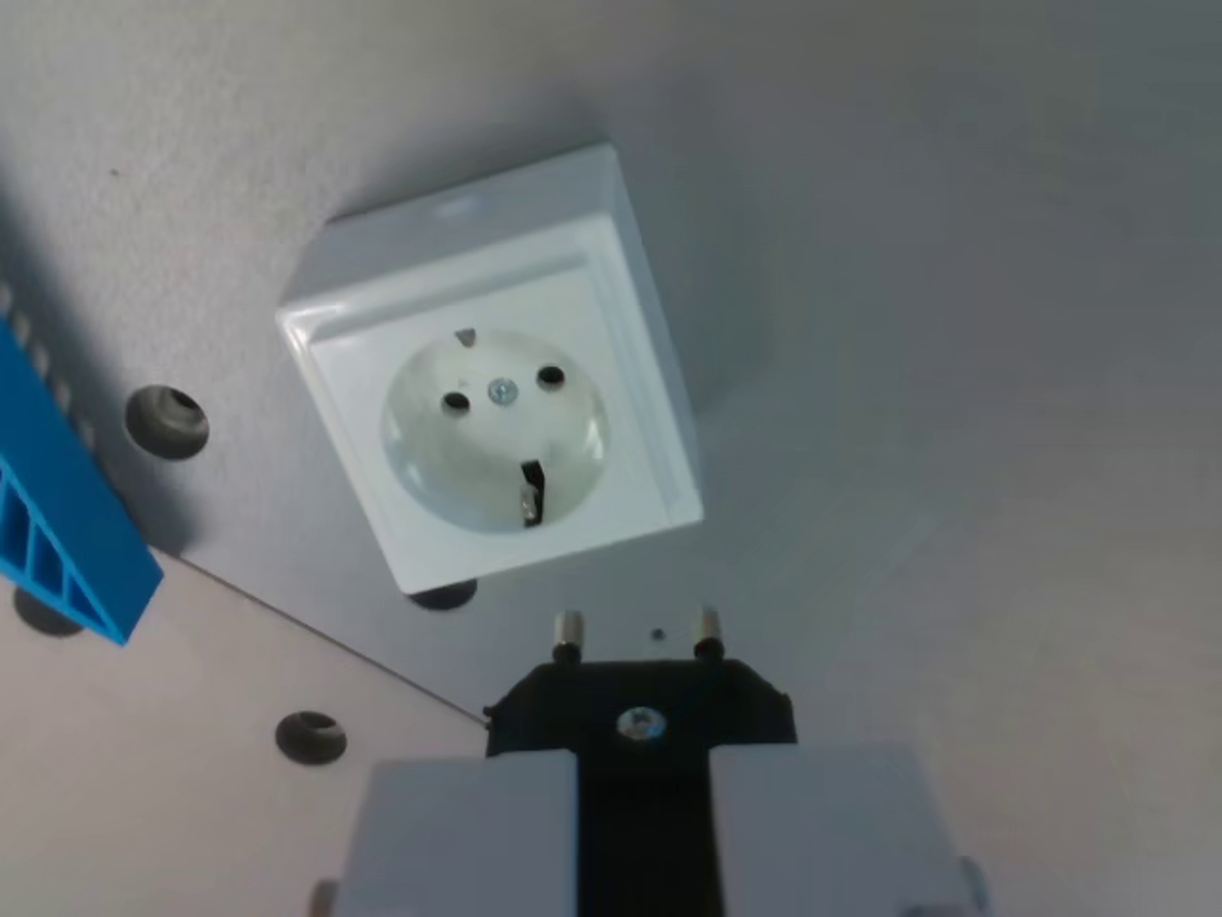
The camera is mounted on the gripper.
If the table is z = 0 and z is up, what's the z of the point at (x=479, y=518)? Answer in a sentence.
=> Its height is 0.05 meters.
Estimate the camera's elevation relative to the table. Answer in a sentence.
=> The camera is at 0.23 meters.
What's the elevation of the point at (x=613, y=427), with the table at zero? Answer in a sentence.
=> Its height is 0.05 meters.
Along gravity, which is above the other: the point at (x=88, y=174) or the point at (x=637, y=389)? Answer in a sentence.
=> It's the point at (x=637, y=389).
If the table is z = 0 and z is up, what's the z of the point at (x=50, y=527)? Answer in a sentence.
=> It's 0.03 meters up.
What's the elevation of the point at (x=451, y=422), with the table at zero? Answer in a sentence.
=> It's 0.03 meters up.
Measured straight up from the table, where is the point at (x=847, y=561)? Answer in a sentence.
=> It's 0.00 meters up.
